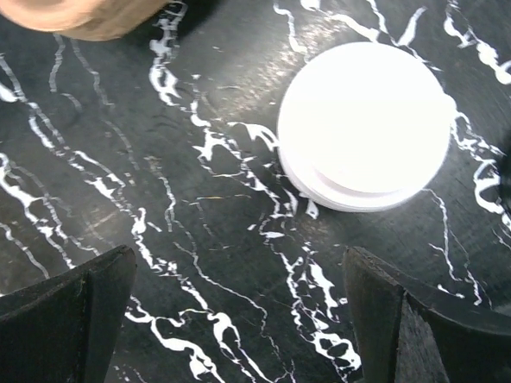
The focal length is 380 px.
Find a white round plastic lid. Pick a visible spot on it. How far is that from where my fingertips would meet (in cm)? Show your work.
Where the fingertips would meet: pixel (236, 255), depth ~ 14.9 cm
White round plastic lid: pixel (369, 109), depth ~ 18.4 cm
Forward = object depth - fingertip depth = 18.4 - 14.9 = 3.5 cm
Right of the fingertips ~ 6.3 cm
Down from the fingertips ~ -6.7 cm
Straight-line distance = sqrt(forward**2 + right**2 + down**2) = sqrt(3.5**2 + 6.3**2 + (-6.7)**2) = 9.8 cm
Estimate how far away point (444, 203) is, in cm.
24.3
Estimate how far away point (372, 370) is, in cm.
11.5
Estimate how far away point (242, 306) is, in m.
0.29
